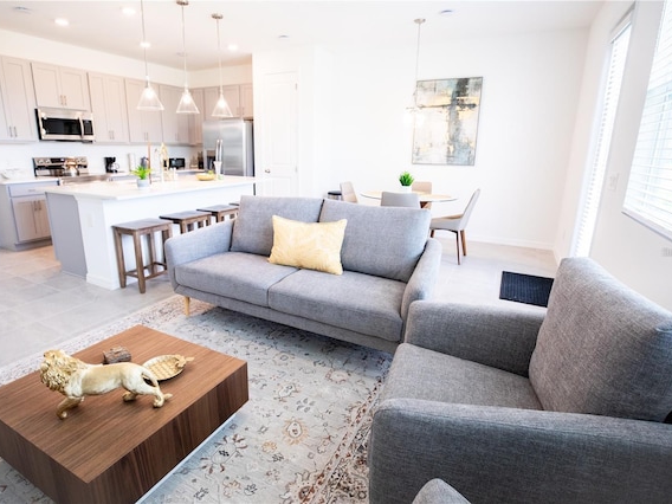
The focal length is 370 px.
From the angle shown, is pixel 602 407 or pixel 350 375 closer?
pixel 602 407

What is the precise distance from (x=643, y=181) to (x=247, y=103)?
5.97 meters

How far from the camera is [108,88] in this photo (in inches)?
227

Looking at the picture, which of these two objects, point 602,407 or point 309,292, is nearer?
point 602,407

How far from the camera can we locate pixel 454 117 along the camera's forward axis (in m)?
5.35

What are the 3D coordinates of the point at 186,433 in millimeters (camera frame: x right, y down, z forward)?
(-578, 700, 1430)

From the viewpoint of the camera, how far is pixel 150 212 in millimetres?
3774

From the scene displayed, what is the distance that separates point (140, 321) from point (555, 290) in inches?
107

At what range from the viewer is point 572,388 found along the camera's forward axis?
110 cm

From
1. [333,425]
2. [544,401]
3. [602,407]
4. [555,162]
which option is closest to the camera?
[602,407]

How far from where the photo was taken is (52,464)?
1.19 m

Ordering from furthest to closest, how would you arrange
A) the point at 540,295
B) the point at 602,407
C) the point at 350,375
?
the point at 540,295
the point at 350,375
the point at 602,407

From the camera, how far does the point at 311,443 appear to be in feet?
5.55

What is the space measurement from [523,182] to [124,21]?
549 cm

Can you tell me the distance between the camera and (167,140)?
6848 mm

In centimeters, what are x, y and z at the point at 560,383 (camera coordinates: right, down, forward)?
(69, 41, 117)

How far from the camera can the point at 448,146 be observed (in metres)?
5.47

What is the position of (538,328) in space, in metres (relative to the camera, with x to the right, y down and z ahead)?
(0.82, 0.31, 1.53)

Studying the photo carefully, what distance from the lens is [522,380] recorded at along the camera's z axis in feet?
4.77

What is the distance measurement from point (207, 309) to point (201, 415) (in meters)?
1.63

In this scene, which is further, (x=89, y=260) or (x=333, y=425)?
(x=89, y=260)

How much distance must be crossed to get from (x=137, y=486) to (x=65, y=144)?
19.4 ft

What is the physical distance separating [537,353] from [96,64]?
7.09 meters
